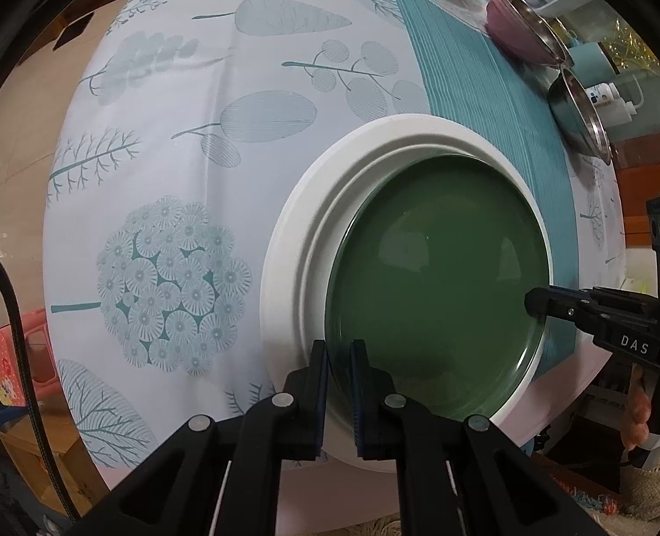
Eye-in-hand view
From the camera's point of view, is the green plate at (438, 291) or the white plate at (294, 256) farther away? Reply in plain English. Ranking the white plate at (294, 256) and the green plate at (438, 291) by depth, the farther comes out as the green plate.
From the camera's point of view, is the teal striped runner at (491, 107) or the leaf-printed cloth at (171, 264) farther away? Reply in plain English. Ranking the leaf-printed cloth at (171, 264) and the teal striped runner at (491, 107) by depth, the farther comes out as the teal striped runner.
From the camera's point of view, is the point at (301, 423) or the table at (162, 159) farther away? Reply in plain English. Ranking the table at (162, 159) and the point at (301, 423) by depth, the farther comes out as the table at (162, 159).
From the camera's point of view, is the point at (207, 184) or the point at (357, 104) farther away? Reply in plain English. Ranking the point at (357, 104) and the point at (207, 184) by depth, the farther comes out as the point at (357, 104).
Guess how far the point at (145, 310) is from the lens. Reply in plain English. In camera coordinates, the point at (145, 310) has a depth of 4.3 inches.
